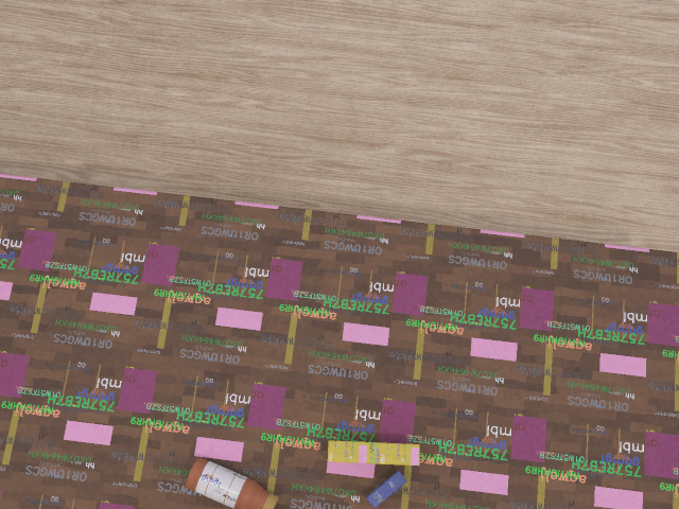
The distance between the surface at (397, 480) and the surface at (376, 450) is 5.8 centimeters.
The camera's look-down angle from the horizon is 76 deg.
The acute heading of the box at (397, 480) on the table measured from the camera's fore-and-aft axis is 51 deg.
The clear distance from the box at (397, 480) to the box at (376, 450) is 0.7 centimeters.
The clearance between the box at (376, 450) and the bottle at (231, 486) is 7.9 centimeters.
